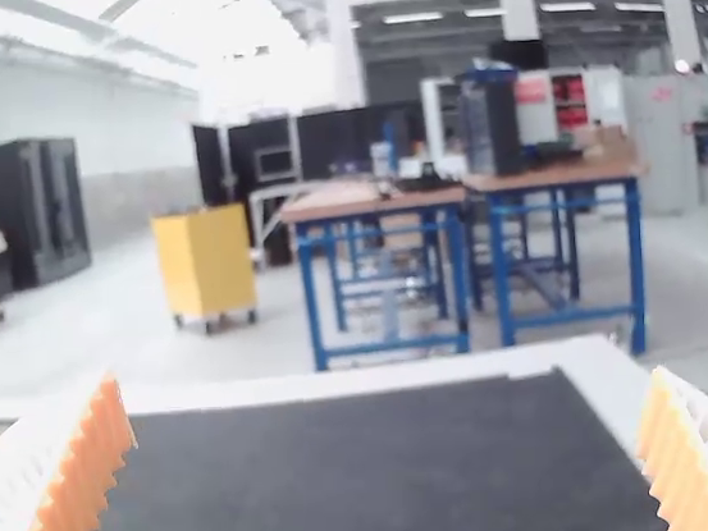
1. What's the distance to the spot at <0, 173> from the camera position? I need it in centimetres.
Approx. 673.7 centimetres.
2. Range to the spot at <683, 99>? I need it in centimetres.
Approx. 770.5 centimetres.
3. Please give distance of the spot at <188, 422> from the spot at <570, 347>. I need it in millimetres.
Approx. 620 millimetres.
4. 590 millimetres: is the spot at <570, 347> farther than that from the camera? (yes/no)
Yes.
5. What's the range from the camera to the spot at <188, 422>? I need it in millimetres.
Approx. 996 millimetres.
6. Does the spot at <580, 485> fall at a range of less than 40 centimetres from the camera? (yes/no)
No.
